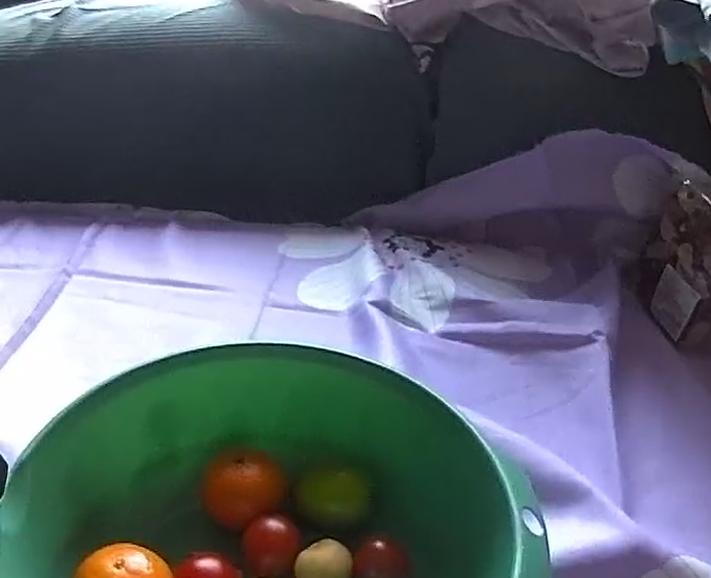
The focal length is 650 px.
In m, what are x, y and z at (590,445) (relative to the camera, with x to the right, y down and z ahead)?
(0.144, 0.087, 0.365)

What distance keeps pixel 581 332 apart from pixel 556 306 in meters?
0.032

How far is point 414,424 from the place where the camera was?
285 millimetres

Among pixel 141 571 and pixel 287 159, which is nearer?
pixel 141 571

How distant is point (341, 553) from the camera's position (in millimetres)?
265

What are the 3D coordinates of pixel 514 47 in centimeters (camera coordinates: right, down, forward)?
(15.2, -23.6, 57.7)

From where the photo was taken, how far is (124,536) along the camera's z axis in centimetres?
27.9

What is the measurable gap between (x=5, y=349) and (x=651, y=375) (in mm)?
461

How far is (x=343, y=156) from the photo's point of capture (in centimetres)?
60.4

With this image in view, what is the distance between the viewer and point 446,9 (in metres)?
0.555

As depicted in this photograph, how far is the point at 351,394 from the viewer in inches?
11.89

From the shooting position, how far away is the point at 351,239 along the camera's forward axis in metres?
0.553

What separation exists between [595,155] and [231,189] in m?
0.333

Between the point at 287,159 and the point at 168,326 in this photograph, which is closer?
the point at 168,326

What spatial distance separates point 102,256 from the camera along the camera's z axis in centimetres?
51.7

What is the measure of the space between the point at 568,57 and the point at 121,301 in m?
0.452

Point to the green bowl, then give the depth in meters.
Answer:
(497, 469), 0.245 meters

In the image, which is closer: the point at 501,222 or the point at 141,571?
the point at 141,571
